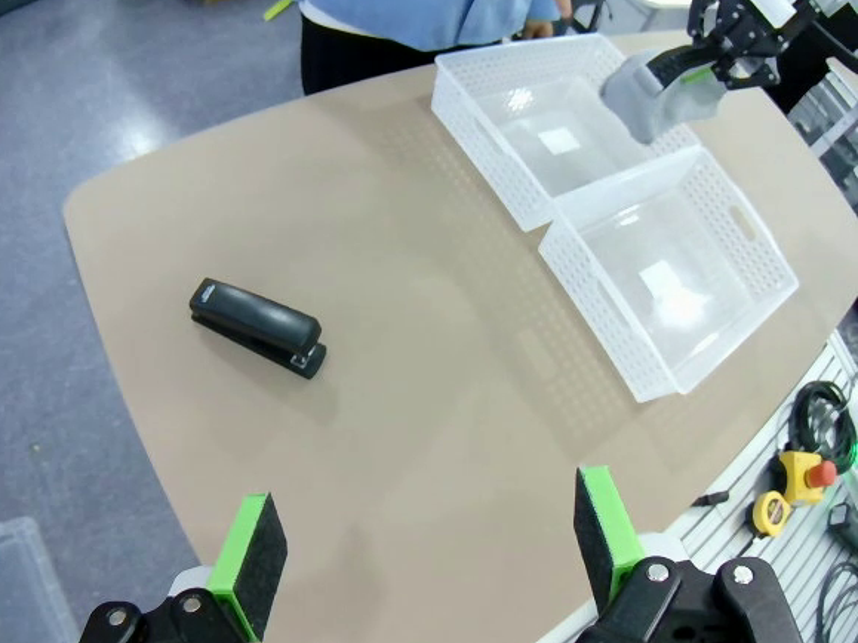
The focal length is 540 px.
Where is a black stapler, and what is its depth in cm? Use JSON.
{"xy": [283, 334], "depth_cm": 40.4}
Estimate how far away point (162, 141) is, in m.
1.616
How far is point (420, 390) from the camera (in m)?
0.468
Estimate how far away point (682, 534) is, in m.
0.599
